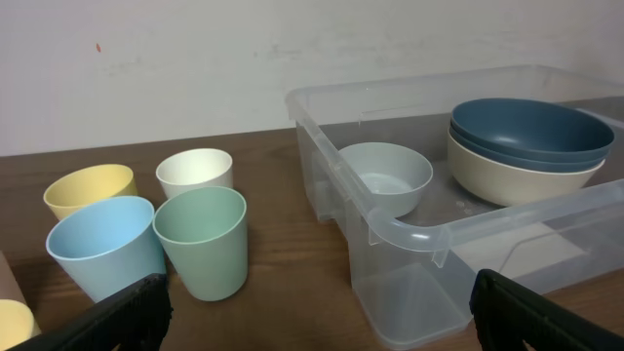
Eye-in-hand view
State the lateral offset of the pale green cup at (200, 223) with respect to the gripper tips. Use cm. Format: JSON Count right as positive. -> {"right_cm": -11.1}
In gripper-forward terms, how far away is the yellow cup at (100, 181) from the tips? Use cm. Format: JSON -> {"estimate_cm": 22.8}
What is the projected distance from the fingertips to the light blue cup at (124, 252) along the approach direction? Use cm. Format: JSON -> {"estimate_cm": 11.8}
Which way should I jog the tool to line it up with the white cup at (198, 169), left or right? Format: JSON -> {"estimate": "left"}
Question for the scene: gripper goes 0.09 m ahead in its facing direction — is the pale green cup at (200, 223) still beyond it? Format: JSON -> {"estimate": true}
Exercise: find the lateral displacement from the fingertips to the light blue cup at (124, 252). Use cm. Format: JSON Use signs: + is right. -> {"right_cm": -14.4}
